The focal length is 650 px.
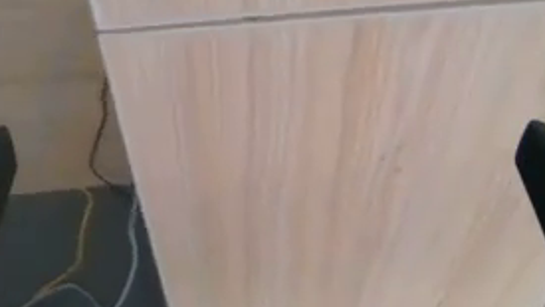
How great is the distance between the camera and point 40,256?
1.219m

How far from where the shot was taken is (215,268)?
1.952 feet

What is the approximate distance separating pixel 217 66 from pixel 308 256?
0.274m

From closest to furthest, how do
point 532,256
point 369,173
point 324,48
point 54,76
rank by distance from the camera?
point 324,48 < point 369,173 < point 532,256 < point 54,76

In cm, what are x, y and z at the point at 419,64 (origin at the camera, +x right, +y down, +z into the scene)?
(8.9, -5.4, 40.9)

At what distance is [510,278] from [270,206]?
0.338 meters

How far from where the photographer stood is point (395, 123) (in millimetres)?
455

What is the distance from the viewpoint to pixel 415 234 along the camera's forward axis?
0.601 meters

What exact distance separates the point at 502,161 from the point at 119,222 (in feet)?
2.896

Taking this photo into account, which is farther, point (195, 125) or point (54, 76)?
point (54, 76)

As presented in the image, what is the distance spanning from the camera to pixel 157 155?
0.442 m

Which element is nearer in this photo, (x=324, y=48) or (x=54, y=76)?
(x=324, y=48)

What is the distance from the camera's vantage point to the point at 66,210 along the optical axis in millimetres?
1269

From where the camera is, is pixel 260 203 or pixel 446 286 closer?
pixel 260 203

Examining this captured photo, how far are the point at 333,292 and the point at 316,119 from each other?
0.301m

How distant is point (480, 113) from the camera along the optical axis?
0.464 metres

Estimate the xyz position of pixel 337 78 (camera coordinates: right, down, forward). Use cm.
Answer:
(4.0, -4.5, 40.6)

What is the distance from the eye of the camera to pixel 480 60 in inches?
16.36

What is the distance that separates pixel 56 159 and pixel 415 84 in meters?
0.952

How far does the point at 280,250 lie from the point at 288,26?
272 millimetres

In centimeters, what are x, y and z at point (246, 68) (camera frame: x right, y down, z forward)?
(-1.5, -4.9, 38.5)

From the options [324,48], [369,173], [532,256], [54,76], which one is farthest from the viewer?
[54,76]

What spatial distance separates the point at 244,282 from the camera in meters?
0.628
